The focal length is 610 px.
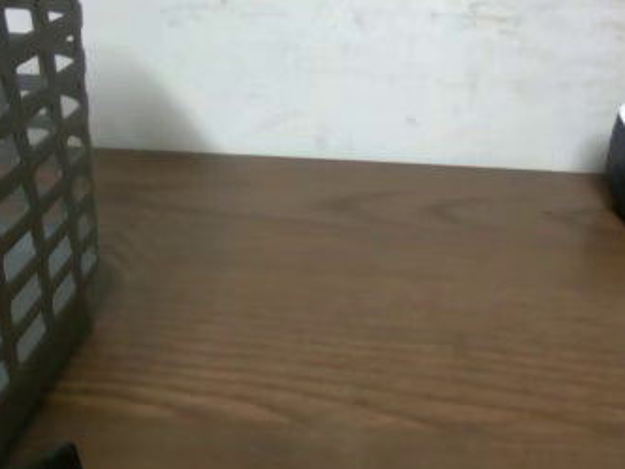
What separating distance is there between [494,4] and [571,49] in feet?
0.271

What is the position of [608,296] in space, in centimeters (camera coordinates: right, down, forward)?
(20.7, 4.3, 40.6)

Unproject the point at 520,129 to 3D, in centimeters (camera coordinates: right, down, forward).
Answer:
(20.2, -10.2, 57.9)

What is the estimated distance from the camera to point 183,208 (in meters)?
0.534

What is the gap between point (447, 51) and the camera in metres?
0.554

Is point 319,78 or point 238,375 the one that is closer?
point 238,375

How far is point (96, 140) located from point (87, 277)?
30.1 centimetres

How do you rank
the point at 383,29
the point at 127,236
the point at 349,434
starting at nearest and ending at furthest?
the point at 349,434, the point at 127,236, the point at 383,29

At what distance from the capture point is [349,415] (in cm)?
32.3

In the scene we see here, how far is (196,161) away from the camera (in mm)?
620

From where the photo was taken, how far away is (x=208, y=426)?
318 millimetres

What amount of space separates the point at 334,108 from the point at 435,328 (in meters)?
0.284

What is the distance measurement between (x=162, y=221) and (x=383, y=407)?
267 millimetres

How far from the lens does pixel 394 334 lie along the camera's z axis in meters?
0.380

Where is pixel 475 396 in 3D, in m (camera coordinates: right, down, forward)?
(0.091, 0.091, 0.332)

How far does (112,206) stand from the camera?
0.535m

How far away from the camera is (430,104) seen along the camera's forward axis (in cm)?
57.9

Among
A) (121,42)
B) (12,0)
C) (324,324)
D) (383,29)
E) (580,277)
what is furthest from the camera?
(121,42)

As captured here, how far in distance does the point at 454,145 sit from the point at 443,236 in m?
0.149

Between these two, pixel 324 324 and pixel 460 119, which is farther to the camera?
pixel 460 119

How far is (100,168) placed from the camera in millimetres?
607

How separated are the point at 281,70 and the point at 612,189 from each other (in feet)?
1.067

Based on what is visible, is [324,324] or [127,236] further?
[127,236]
